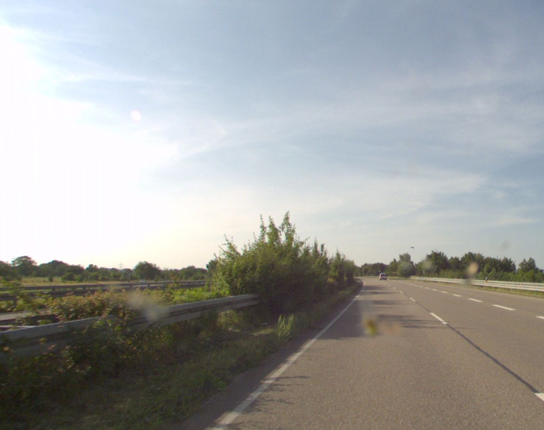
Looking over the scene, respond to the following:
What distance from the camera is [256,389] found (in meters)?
5.94

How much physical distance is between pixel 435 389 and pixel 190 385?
3170 millimetres

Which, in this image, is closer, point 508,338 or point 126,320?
point 126,320

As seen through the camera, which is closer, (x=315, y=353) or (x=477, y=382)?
(x=477, y=382)

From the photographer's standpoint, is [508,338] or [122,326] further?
[508,338]

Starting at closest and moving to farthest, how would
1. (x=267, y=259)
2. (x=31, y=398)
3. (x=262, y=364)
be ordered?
(x=31, y=398), (x=262, y=364), (x=267, y=259)

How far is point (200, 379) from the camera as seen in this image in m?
5.82

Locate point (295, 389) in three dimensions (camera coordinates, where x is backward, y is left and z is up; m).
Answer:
(-5.77, -0.32, -2.33)

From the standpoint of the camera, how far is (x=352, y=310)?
18.9 m

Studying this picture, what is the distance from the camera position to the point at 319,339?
33.9ft

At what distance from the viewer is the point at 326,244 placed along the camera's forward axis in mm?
28243

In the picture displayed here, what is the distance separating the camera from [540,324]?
1139 cm

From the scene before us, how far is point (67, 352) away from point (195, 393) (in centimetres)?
143

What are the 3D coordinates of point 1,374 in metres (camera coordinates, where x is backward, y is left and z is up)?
(-4.59, 2.40, -1.48)

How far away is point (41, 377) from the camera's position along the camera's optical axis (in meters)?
4.72

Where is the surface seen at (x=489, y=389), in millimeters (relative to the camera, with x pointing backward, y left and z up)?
(-5050, -2846, -2269)

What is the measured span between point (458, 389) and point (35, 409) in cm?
464

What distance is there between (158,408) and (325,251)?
883 inches

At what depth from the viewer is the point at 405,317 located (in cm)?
1496

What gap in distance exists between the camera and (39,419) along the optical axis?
4.45 meters

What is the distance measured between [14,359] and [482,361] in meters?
6.39

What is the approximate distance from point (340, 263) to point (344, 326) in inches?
967

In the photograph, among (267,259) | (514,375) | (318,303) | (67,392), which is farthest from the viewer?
(318,303)
